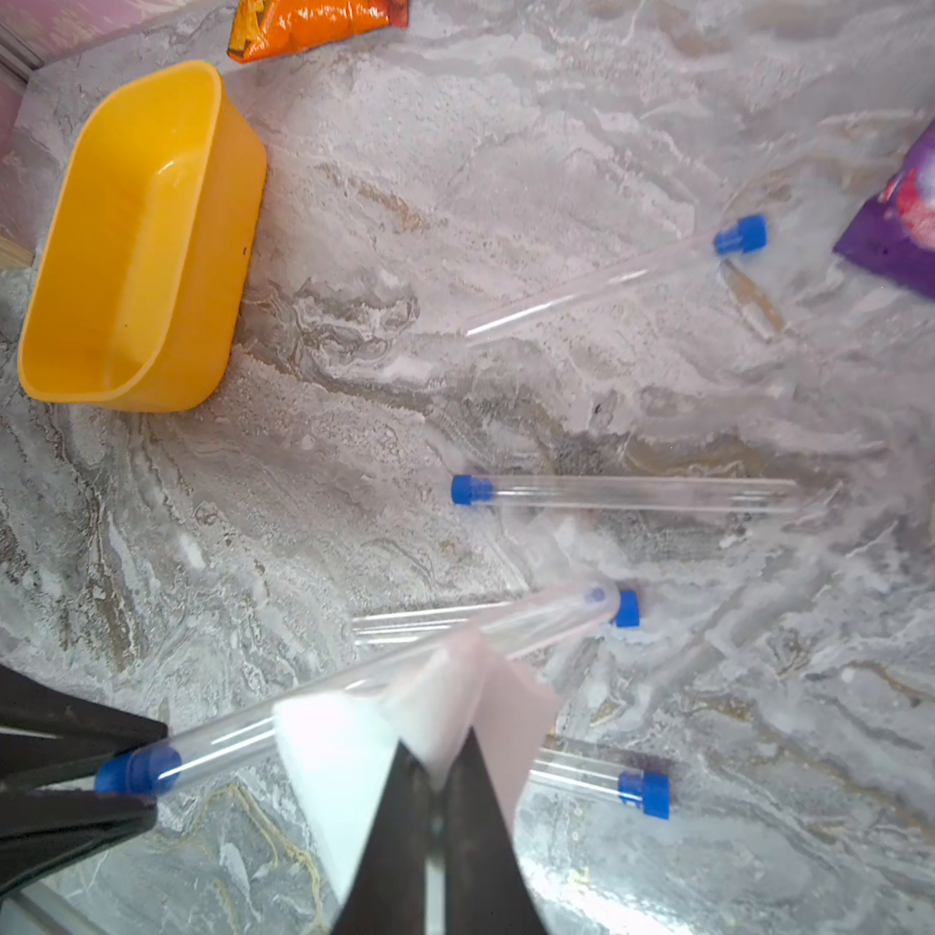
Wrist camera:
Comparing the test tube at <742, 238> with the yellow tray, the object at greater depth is the yellow tray.
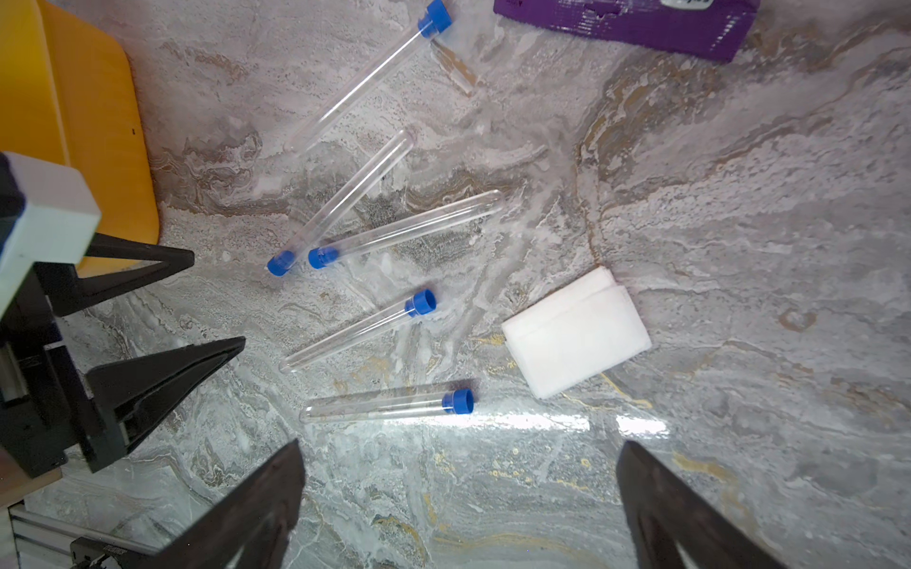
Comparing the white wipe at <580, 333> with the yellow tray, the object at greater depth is the yellow tray.
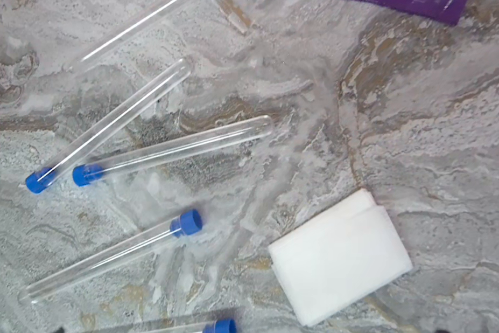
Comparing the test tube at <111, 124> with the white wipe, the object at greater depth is the test tube.
